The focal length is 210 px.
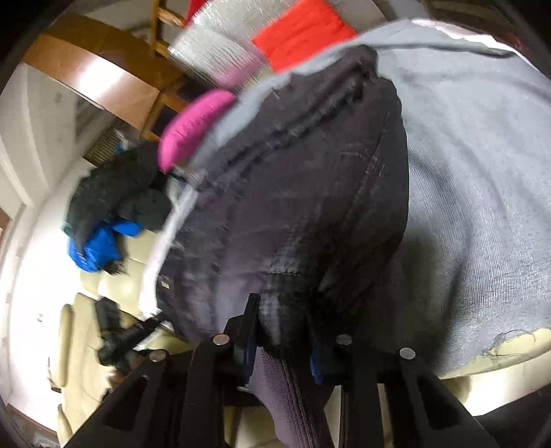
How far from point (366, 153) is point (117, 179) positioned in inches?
37.41

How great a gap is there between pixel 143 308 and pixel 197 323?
0.53m

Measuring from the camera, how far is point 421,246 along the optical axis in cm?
11.5

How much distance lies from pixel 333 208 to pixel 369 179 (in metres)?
0.04

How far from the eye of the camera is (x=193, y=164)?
32.03 inches

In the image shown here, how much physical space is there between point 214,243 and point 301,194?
158 millimetres

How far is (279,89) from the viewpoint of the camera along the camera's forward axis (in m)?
0.48

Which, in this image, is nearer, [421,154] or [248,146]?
[421,154]

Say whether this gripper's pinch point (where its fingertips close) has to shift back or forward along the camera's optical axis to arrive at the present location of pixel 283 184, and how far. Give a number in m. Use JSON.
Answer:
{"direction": "forward", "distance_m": 0.112}

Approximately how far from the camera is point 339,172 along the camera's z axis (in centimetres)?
17.3

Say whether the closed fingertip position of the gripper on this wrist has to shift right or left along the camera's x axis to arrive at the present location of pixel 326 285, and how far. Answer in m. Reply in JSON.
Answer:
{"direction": "right", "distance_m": 0.029}

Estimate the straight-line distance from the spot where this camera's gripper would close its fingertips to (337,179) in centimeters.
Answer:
11.0

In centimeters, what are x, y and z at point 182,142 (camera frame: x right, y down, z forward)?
(-36.3, -37.6, 67.4)

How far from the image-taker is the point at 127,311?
714mm

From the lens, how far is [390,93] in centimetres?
16.4

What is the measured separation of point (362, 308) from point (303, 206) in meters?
0.10

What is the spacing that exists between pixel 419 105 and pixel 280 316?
25.2cm

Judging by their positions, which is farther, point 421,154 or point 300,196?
point 300,196

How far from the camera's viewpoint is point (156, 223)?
2.536ft

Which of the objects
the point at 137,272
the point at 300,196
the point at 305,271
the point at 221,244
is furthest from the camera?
the point at 137,272

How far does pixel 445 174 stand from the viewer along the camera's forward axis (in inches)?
4.62

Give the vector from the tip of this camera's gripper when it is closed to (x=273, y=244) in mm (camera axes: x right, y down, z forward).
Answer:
(-6, -34, 65)

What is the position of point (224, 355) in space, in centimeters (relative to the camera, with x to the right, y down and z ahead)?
(-2.1, 4.4, 7.1)

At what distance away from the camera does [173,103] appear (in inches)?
33.93

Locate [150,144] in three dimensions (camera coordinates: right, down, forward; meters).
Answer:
(-0.629, -0.478, 0.822)

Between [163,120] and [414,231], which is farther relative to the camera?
[163,120]

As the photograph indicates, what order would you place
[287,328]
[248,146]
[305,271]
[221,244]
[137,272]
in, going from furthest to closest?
[137,272] → [248,146] → [221,244] → [305,271] → [287,328]
